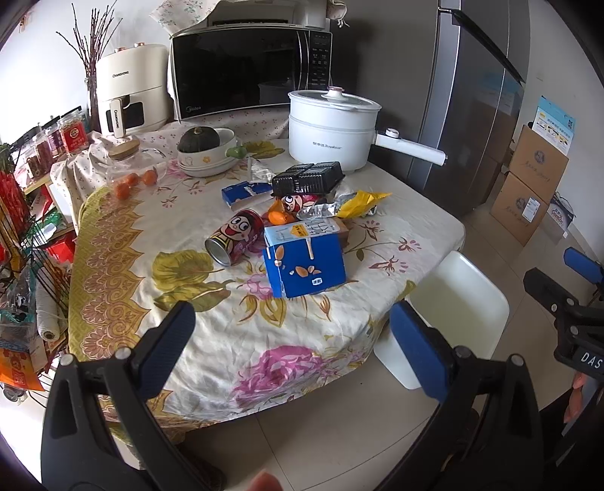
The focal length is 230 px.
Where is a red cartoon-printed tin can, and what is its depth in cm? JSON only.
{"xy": [227, 244], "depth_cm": 30.7}
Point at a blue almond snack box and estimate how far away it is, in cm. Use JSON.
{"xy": [302, 253], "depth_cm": 29.4}
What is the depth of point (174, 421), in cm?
20.9
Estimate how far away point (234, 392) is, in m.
0.225
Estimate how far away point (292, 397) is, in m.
0.327
